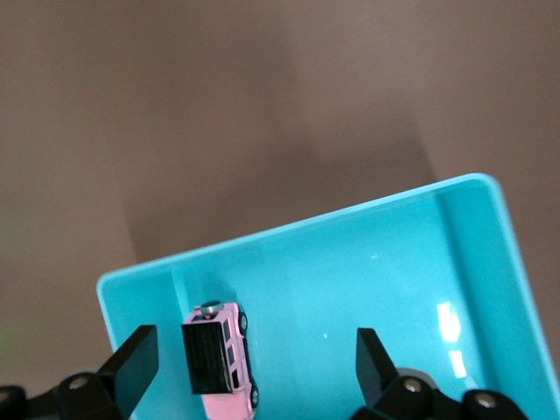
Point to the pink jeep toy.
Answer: (223, 359)
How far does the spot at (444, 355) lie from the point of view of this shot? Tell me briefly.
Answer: 0.324 metres.
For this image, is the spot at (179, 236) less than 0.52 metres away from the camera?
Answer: yes
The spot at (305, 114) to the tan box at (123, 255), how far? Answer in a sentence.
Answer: I can't spot any tan box.
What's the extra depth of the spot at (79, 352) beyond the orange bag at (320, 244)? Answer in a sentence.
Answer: I don't see an orange bag.
